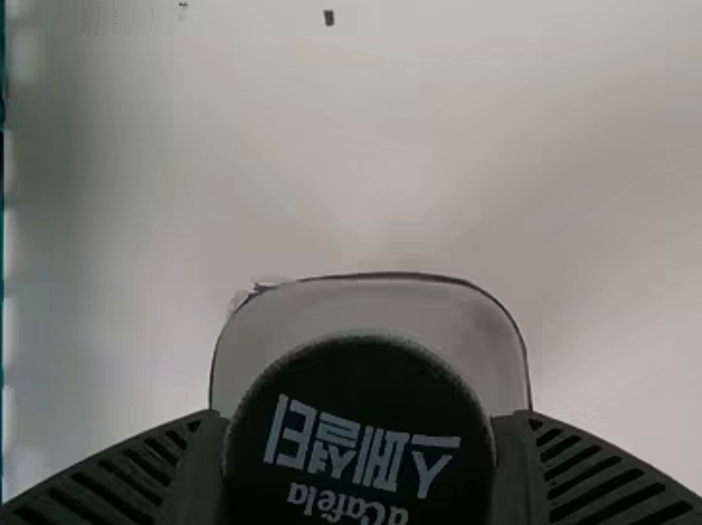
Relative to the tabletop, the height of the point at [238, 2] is zero centimetres.
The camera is twenty-nine centimetres above the tabletop.
